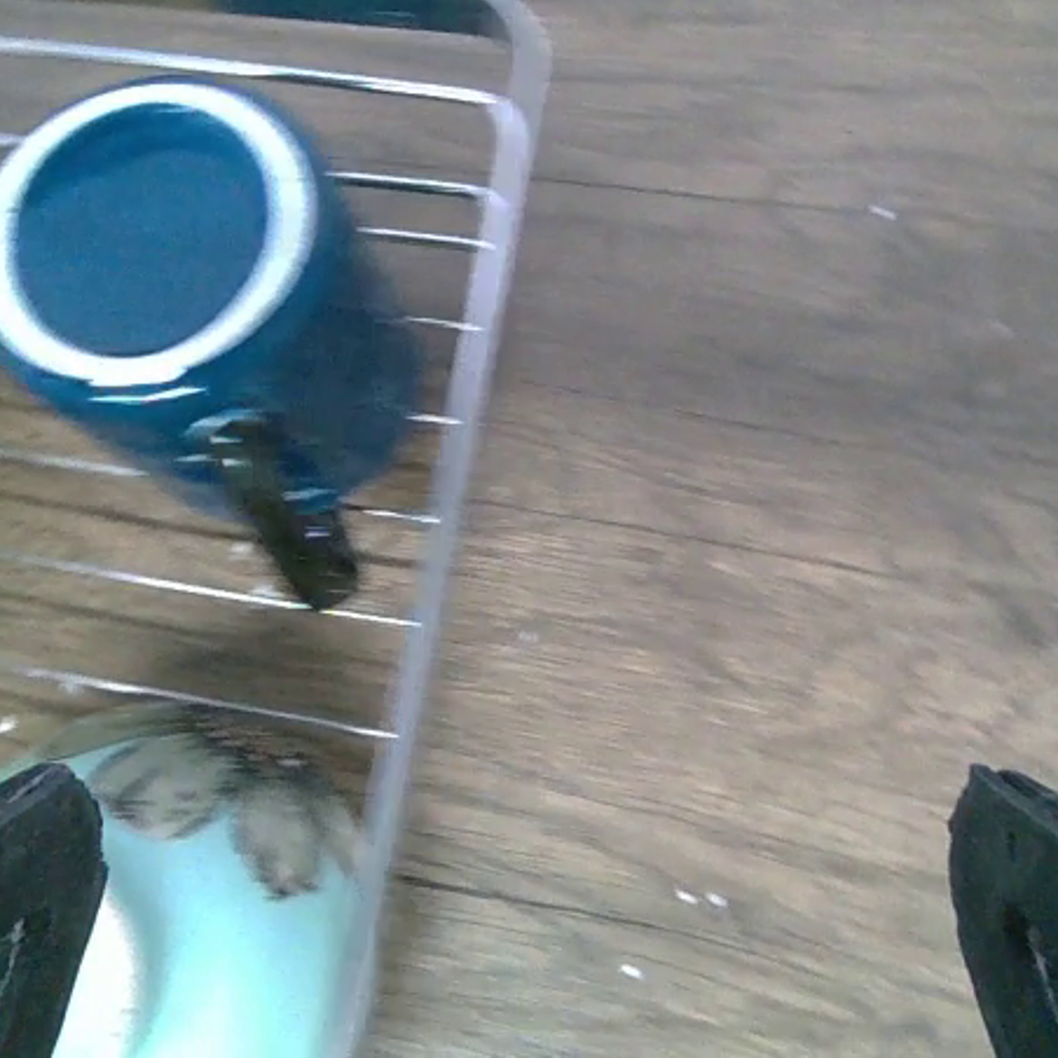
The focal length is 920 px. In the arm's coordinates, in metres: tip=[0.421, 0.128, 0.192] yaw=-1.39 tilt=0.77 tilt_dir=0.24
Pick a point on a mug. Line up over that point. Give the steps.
Mug: at (174, 279)
Spot straight below the gripper: (554, 815)
Error right in the picture ≈ -0.075 m
Error up in the picture ≈ 0.104 m
Picture right, in the arm's axes = (cos(yaw), sin(yaw)) = (cos(-1.39), sin(-1.39)) = (0.180, -0.984)
Picture up, in the arm's axes = (-sin(yaw), cos(yaw)) = (0.984, 0.180)
Move = error right × picture right + error up × picture up = -0.075 × (0.180, -0.984) + 0.104 × (0.984, 0.180) = (0.089, 0.093) m
Target = tip + move = (0.421, 0.128) + (0.089, 0.093) = (0.510, 0.221) m
Distance to move = √(0.089² + 0.093²) = 0.129 m
Lined up before moving (within 0.02 m)? 0.129 ≥ 0.02, so no
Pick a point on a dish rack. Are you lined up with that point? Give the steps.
Dish rack: at (378, 5)
Spot straight below the gripper: (554, 815)
Error right in the picture ≈ -0.037 m
Error up in the picture ≈ 0.175 m
Picture right, in the arm's axes = (cos(yaw), sin(yaw)) = (cos(-1.39), sin(-1.39)) = (0.180, -0.984)
Picture up, in the arm's axes = (-sin(yaw), cos(yaw)) = (0.984, 0.180)
Move = error right × picture right + error up × picture up = -0.037 × (0.180, -0.984) + 0.175 × (0.984, 0.180) = (0.166, 0.068) m
Target = tip + move = (0.421, 0.128) + (0.166, 0.068) = (0.587, 0.196) m
Distance to move = √(0.166² + 0.068²) = 0.179 m
Lined up (within 0.02 m)? 0.179 ≥ 0.02, so no
